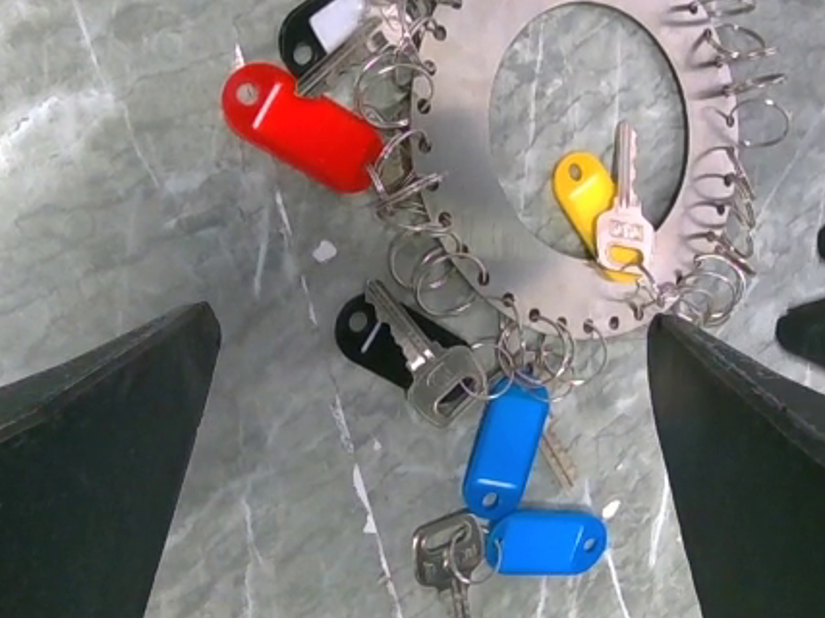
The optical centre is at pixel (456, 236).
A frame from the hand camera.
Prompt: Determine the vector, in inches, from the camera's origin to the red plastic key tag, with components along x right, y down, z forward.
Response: (-1.6, -1.1, 8.2)

